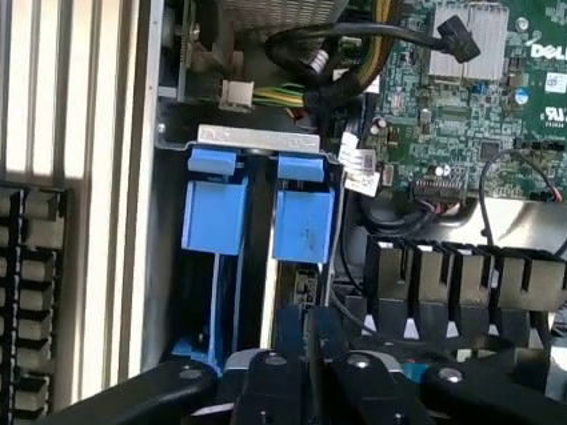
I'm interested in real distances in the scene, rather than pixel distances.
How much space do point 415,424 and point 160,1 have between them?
145mm

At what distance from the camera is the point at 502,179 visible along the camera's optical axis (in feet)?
1.098

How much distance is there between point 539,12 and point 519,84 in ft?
0.149

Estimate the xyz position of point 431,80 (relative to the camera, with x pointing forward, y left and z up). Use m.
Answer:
(0.322, -0.091, 0.082)

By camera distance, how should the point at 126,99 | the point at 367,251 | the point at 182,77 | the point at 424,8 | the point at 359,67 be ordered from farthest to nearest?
the point at 126,99 > the point at 424,8 > the point at 367,251 > the point at 359,67 > the point at 182,77

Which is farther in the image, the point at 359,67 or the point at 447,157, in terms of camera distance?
the point at 447,157

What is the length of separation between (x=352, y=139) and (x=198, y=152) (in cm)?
10.8

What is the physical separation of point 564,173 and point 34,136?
0.348 m

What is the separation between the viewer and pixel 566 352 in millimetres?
268

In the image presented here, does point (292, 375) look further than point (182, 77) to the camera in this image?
No

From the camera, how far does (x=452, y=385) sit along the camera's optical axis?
10.5 cm

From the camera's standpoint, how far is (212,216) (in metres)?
0.194

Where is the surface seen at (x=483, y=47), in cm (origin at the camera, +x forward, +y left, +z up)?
(30.5, -11.7, 9.7)

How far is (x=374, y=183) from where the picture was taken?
0.276 meters

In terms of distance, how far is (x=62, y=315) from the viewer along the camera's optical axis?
0.351 m

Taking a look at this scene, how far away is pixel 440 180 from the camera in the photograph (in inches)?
13.13

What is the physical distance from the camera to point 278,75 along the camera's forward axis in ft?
1.049

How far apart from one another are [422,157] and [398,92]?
1.72 inches

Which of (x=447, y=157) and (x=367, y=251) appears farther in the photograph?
(x=447, y=157)

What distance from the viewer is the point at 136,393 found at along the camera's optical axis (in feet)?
0.320

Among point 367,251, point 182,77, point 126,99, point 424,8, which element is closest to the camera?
point 182,77

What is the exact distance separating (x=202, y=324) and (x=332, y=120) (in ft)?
0.402

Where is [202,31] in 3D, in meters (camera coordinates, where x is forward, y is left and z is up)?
(0.209, 0.033, 0.074)
